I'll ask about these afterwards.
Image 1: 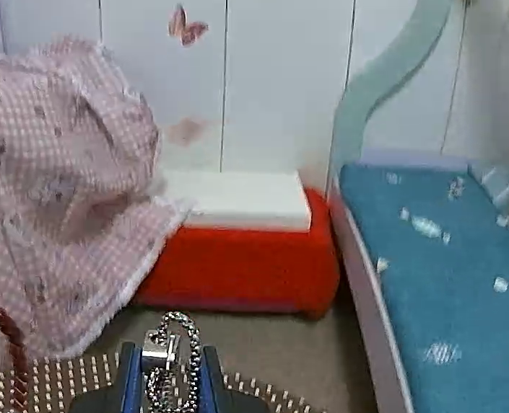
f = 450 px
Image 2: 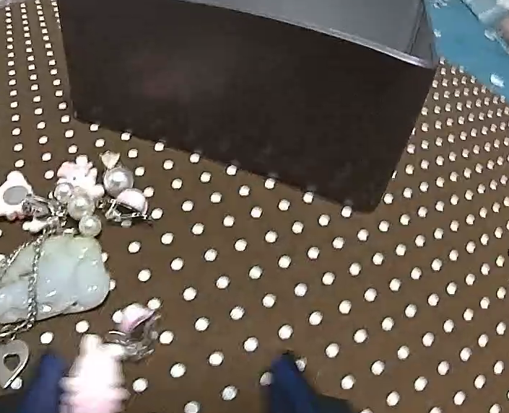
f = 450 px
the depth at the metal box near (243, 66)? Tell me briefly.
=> Estimated at 0.15 m.
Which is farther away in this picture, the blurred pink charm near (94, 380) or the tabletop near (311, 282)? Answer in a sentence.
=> The tabletop is the farther one.
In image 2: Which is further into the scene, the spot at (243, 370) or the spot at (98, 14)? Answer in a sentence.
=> The spot at (98, 14), it's more distant.
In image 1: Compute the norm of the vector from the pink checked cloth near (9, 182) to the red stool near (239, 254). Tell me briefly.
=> Around 0.69 m, point to point.
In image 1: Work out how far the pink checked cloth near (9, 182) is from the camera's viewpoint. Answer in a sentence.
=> The pink checked cloth near (9, 182) sits about 0.76 m away.
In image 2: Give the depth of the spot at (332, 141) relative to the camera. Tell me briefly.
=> Around 0.16 m.
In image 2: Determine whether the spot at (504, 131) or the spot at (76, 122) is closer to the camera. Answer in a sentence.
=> Pretty sure it's the spot at (76, 122).
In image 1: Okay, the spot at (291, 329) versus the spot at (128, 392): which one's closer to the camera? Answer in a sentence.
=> I'd say the spot at (128, 392).
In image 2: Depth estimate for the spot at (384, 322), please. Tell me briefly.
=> About 0.15 m.
